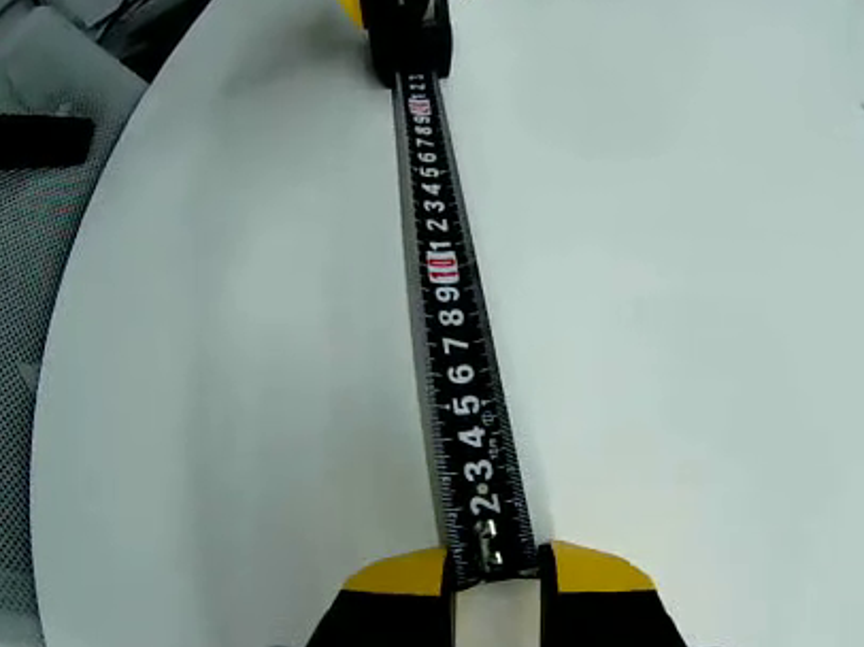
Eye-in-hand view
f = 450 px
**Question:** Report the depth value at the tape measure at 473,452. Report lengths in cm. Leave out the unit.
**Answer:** 12.6

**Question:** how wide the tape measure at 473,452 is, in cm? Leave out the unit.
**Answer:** 2.3

